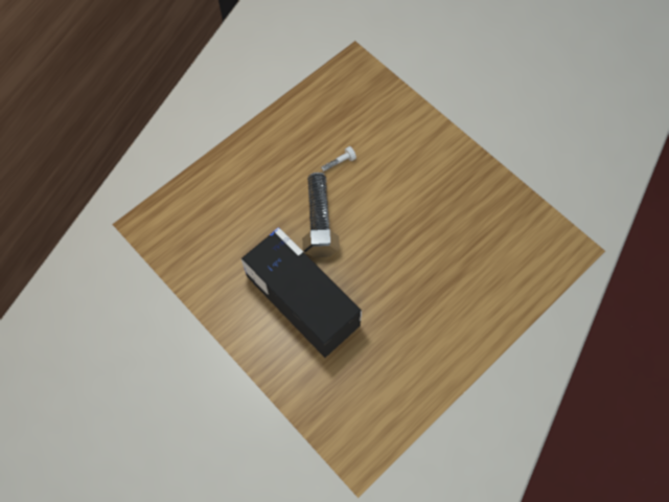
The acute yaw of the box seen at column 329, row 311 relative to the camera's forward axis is 43°.
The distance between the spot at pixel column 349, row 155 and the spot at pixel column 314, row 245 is 11.9 centimetres.
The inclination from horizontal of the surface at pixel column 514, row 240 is 0°.
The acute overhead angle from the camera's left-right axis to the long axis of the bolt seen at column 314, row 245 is 86°.
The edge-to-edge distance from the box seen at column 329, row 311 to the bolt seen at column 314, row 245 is 0.9 centimetres.
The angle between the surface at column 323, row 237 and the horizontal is 1°.
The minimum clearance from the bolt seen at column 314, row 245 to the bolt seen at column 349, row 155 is 1.1 centimetres.
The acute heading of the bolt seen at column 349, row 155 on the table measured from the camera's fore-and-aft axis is 59°.
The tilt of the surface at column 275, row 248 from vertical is 90°.
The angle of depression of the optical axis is 66°.
